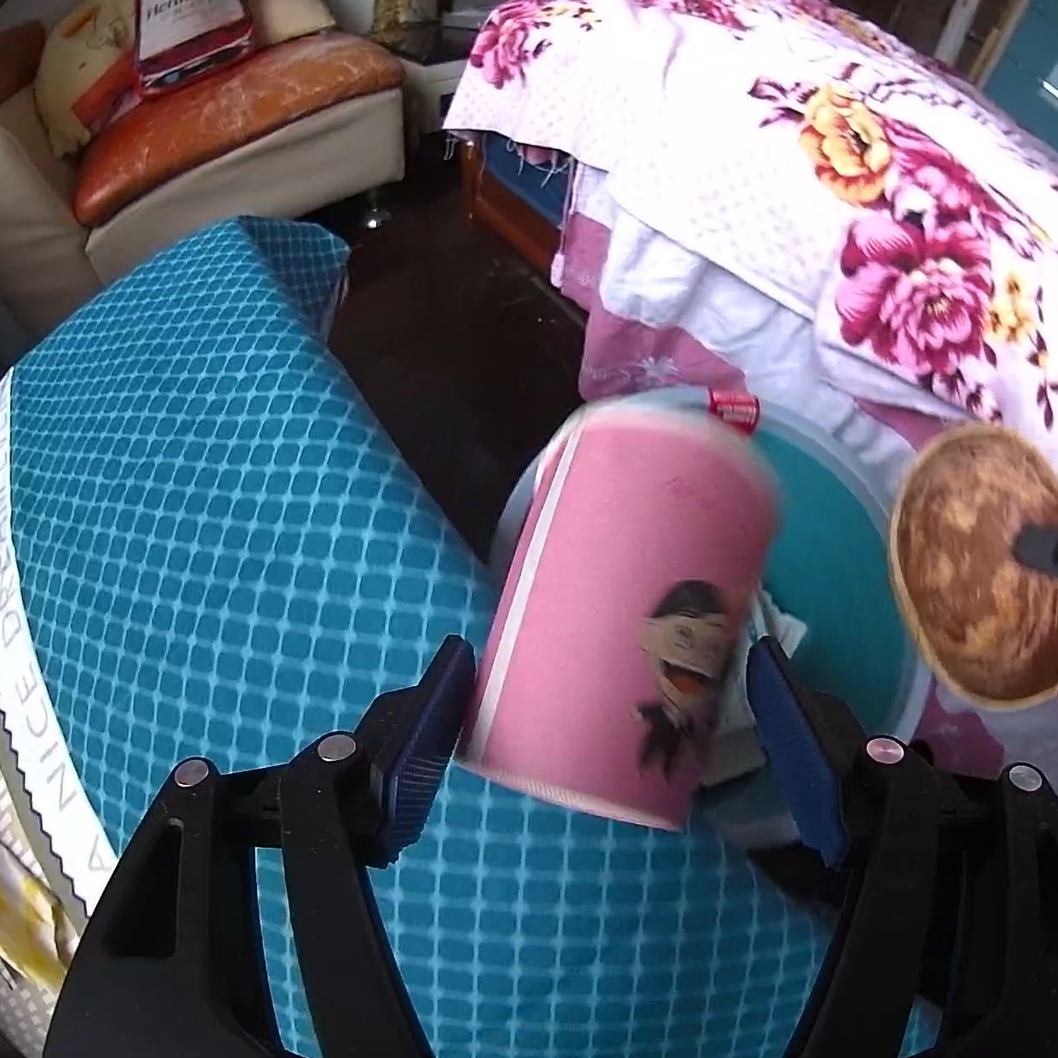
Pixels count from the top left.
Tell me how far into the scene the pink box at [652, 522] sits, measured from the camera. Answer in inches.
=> Approx. 3.9 inches
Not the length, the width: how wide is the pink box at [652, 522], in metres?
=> Approx. 0.046 metres
